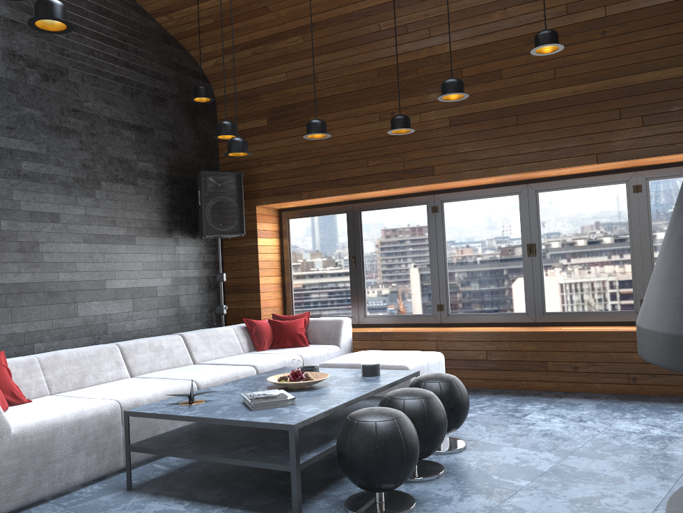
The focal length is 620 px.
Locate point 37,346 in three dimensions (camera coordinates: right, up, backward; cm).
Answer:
(-250, -74, -507)

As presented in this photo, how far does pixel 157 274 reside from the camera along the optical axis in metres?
6.29

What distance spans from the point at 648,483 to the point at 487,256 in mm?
3331

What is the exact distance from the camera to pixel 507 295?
20.1ft

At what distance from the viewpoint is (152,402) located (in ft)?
12.8

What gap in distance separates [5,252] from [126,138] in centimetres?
171

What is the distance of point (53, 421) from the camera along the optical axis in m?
3.32

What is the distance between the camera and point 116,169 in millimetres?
5910

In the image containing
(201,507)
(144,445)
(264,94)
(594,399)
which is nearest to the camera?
(201,507)

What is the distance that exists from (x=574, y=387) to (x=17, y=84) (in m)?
5.34

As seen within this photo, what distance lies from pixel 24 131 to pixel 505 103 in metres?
4.17

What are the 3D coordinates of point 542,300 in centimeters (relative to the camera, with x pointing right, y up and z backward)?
(193, -42, -594)

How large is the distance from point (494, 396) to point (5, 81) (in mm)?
4819

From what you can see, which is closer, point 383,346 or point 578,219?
point 578,219

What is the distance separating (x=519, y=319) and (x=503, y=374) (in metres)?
0.65

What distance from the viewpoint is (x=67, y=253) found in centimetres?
537

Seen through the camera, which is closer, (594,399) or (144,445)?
(144,445)

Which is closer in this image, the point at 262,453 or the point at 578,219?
the point at 262,453

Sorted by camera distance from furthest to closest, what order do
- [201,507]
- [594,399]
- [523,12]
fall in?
[523,12] → [594,399] → [201,507]

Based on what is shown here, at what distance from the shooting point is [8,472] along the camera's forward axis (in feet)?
10.1

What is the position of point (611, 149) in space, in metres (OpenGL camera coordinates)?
(2.29, 0.91, -5.23)

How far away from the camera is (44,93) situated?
5276 millimetres

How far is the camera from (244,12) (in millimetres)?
6208
